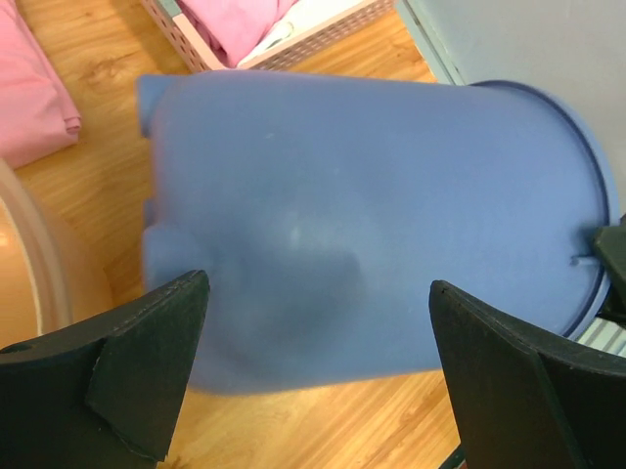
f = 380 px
To be level with the large blue plastic container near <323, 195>, the gripper must still advance 4.2 cm.
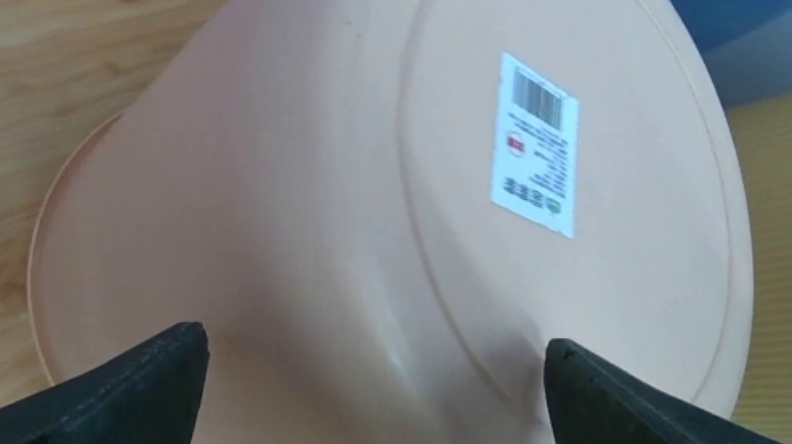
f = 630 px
To be level with the white label near <537, 116>, the gripper must still advance 5.8 cm.
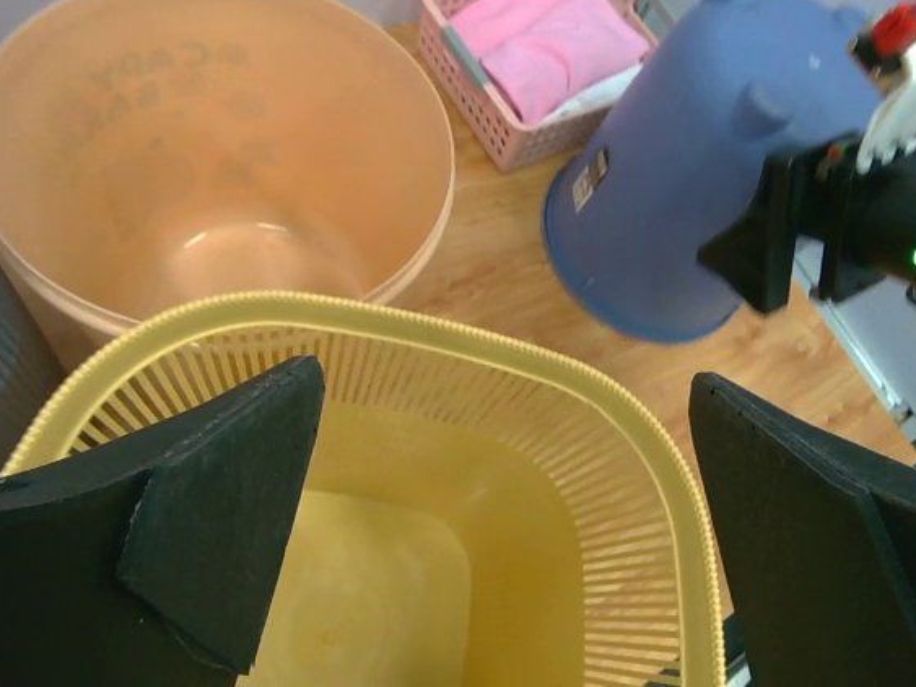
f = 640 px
To be level with the grey ribbed container near <20, 373>, the gripper must still advance 8.3 cm.
